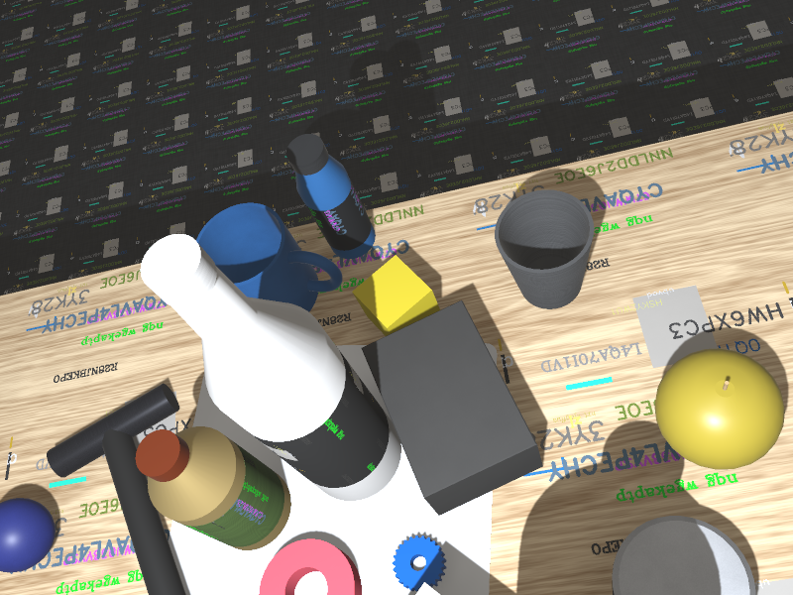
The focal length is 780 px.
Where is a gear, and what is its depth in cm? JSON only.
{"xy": [409, 556], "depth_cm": 56.1}
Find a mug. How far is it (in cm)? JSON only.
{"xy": [254, 247], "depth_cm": 70.1}
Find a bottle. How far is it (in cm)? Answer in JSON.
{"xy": [214, 487], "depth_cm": 50.7}
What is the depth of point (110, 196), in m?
2.069
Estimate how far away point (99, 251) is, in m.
1.989
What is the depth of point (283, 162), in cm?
198.1
